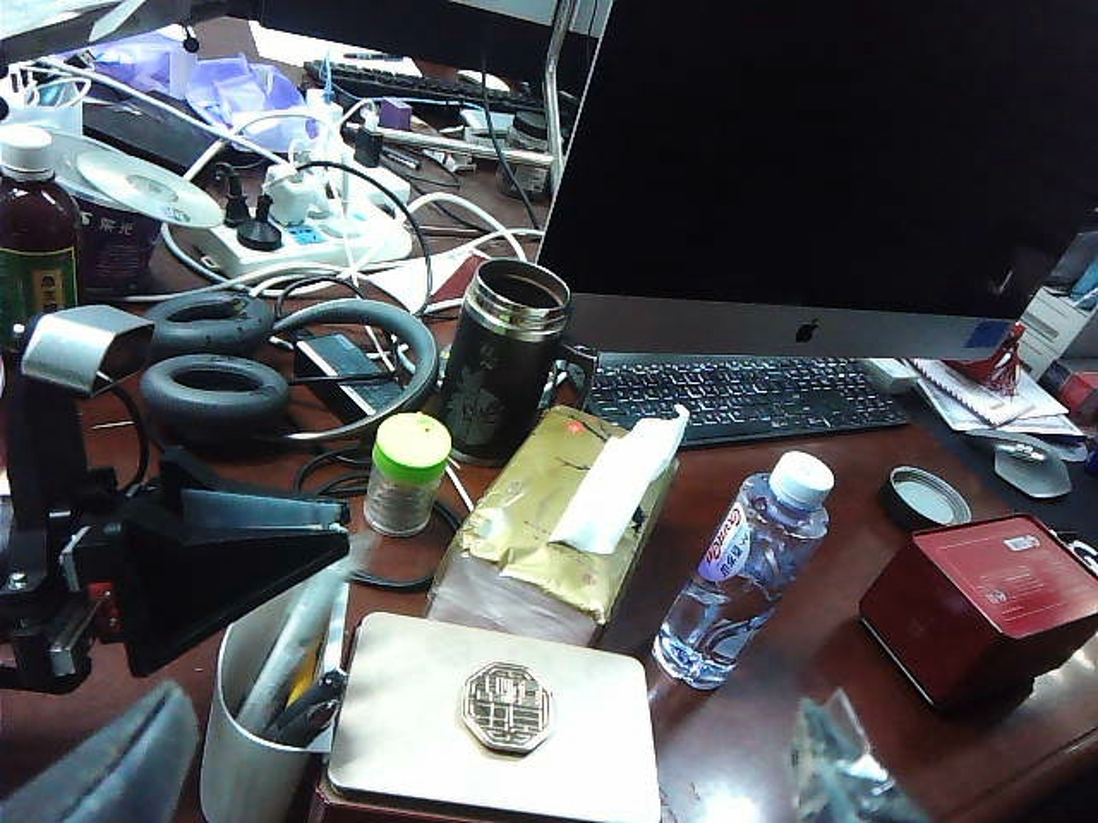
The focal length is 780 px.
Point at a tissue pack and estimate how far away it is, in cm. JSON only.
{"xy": [549, 515], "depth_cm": 49.1}
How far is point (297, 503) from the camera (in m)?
0.336
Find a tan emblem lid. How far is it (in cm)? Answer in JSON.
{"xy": [498, 712], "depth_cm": 37.2}
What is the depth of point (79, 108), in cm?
75.2
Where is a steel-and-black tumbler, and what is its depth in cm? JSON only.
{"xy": [505, 350], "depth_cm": 59.0}
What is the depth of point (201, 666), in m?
0.447
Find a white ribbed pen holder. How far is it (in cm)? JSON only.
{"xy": [242, 748], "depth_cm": 33.1}
